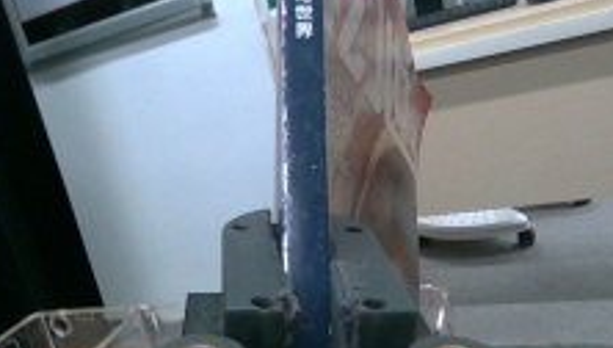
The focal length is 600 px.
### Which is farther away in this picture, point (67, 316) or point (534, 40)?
point (534, 40)

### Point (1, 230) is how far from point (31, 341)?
1.35 metres

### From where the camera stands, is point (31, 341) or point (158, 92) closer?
point (31, 341)

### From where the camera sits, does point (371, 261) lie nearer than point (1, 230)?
yep

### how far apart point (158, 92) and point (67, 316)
1.34 metres

